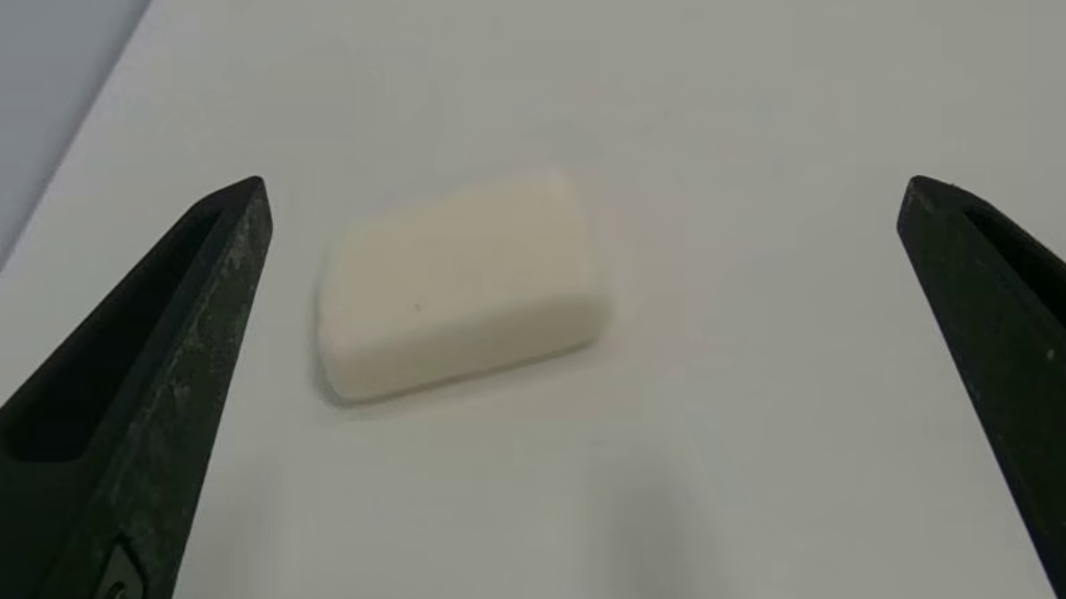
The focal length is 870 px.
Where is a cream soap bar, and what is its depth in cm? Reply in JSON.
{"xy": [459, 286], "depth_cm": 24.8}
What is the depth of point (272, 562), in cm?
22.9
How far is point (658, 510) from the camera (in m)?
0.213
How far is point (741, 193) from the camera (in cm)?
28.6
